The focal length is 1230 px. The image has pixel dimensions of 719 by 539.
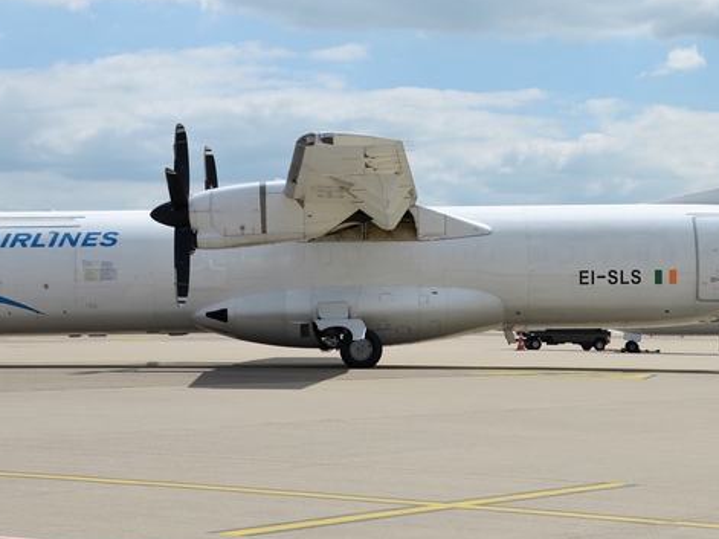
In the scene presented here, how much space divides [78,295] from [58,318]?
0.79 m

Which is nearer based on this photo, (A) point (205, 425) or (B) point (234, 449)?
(B) point (234, 449)

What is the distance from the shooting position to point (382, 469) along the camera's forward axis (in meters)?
11.3

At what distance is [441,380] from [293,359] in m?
9.73

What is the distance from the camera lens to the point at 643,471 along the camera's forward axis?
36.6 feet

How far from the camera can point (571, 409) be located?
17.4m

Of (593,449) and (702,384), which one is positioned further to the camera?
(702,384)

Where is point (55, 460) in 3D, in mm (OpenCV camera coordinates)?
(-2858, 1796, 11854)

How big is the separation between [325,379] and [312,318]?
3.99 m

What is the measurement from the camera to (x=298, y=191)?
26020 millimetres

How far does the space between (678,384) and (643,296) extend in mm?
4547

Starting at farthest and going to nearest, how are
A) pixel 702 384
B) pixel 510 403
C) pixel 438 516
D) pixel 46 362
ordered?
pixel 46 362 > pixel 702 384 > pixel 510 403 > pixel 438 516

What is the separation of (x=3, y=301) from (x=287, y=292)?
6903mm

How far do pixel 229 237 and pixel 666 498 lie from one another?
59.0 ft

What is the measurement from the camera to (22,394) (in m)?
20.8

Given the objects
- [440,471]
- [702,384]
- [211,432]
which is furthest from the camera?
[702,384]

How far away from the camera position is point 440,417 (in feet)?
53.6

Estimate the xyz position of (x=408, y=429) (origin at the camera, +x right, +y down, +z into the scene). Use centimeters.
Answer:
(59, 191, 1477)

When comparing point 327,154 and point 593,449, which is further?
point 327,154

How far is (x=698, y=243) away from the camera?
28170 mm

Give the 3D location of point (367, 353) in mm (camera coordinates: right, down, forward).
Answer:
(179, 1894, 27989)

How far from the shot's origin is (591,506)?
9208 millimetres

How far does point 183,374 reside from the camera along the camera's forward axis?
88.5 feet
